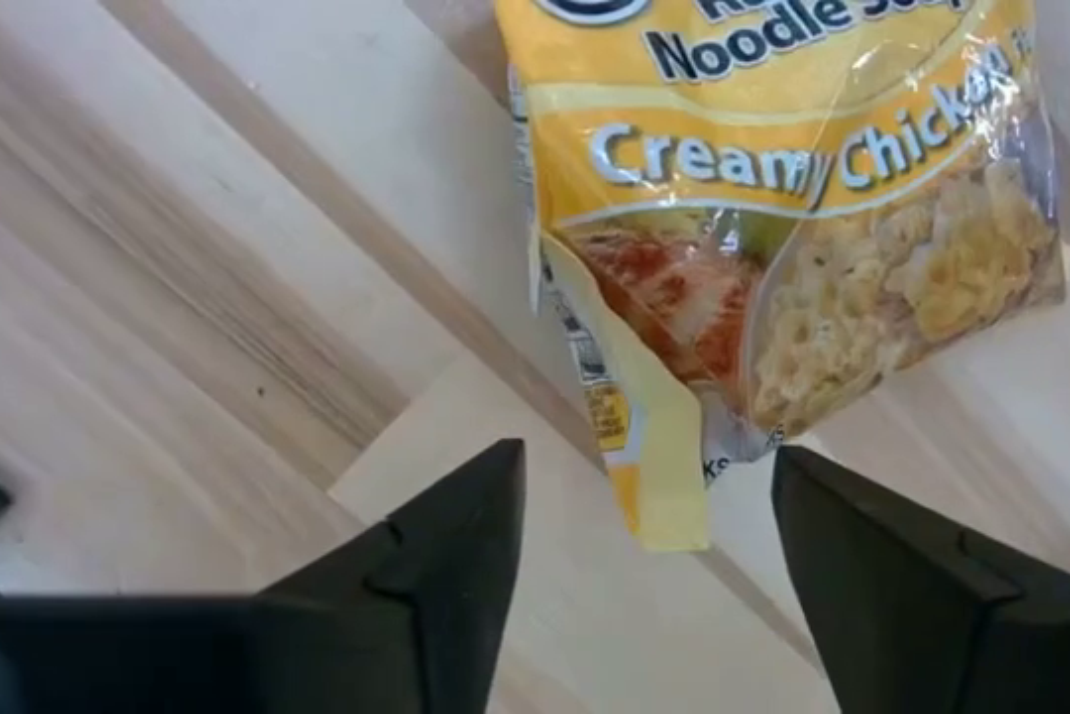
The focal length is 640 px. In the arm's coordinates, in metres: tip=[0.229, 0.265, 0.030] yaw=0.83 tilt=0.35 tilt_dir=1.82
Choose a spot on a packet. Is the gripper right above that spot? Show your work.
Packet: at (787, 149)
Spot straight below the gripper: (654, 468)
Gap right in the picture ≈ 0.021 m
Gap up in the picture ≈ 0.053 m
Picture right, in the arm's axes = (cos(yaw), sin(yaw)) = (cos(0.83), sin(0.83)) = (0.675, 0.738)
Picture up, in the arm's axes = (-sin(yaw), cos(yaw)) = (-0.738, 0.675)
Move = gap right × picture right + gap up × picture up = 0.021 × (0.675, 0.738) + 0.053 × (-0.738, 0.675) = (-0.025, 0.051) m
Goal = tip + move = (0.229, 0.265) + (-0.025, 0.051) = (0.204, 0.316) m
Length of the move = √((-0.025)² + 0.051²) = 0.057 m
Lined up (within 0.02 m)? 0.057 ≥ 0.02, so no
